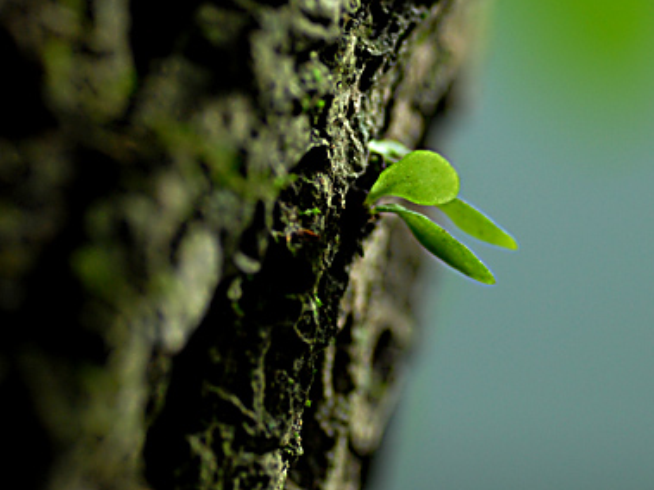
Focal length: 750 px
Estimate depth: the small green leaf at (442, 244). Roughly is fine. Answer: roughly 9 cm
